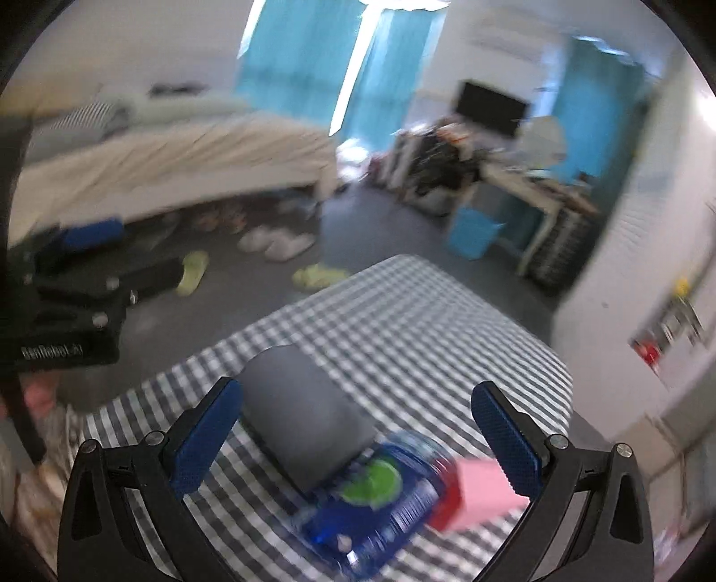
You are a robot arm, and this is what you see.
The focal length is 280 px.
Give the pixel coordinates of a grey cup. Format: JSON
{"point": [304, 412]}
Depth difference? the spot at pixel column 196, row 100 vs. the pink cup at column 479, row 493. [centimeters] Format: JSON
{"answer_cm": 103.3}
Does the photo show a blue bottle? Format: JSON
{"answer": true}
What's the depth of the spot at pixel column 207, row 158 in this frame, in centimeters? Format: JSON
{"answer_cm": 98.3}
State how much farther from the camera the spot at pixel column 151, row 161 is than the spot at pixel column 458, row 357. [centimeters] Format: JSON
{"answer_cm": 44.4}
I need to know which is nearer the camera, the checked table at column 425, row 323 or the spot at pixel column 439, row 515. Format: JSON
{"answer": "spot at pixel column 439, row 515"}
